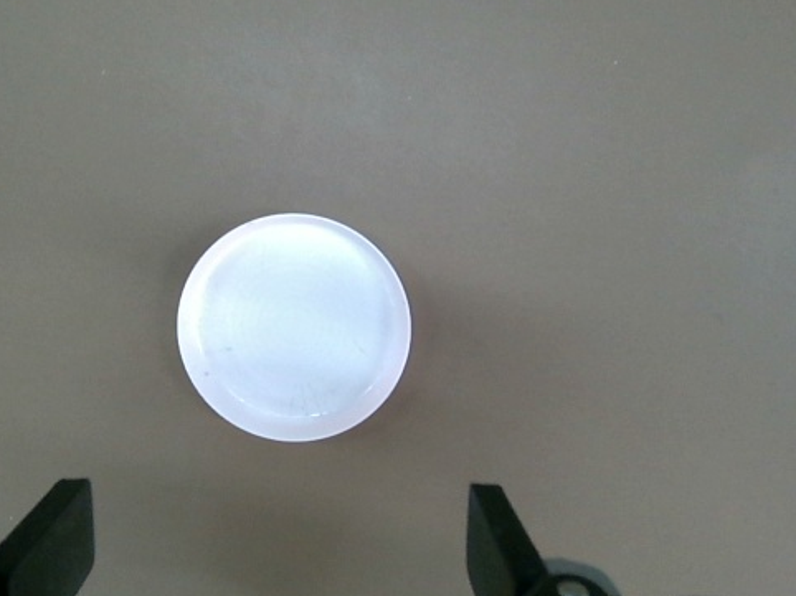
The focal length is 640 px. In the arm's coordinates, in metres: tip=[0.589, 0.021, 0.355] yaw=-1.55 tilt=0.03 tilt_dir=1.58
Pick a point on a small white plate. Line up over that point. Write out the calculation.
Small white plate: at (293, 314)
Where the gripper would land: (323, 290)
Error right in the picture ≈ -0.024 m
Error up in the picture ≈ -0.019 m
Picture right, in the arm's axes = (cos(yaw), sin(yaw)) = (cos(-1.55), sin(-1.55)) = (0.021, -1.000)
Picture up, in the arm's axes = (-sin(yaw), cos(yaw)) = (1.000, 0.021)
Move = error right × picture right + error up × picture up = -0.024 × (0.021, -1.000) + (-0.019) × (1.000, 0.021) = (-0.020, 0.024) m
Target = tip + move = (0.589, 0.021) + (-0.020, 0.024) = (0.569, 0.045) m
Distance to move = √((-0.020)² + 0.024²) = 0.031 m
Lined up before moving (within 0.02 m)? 0.031 ≥ 0.02, so no
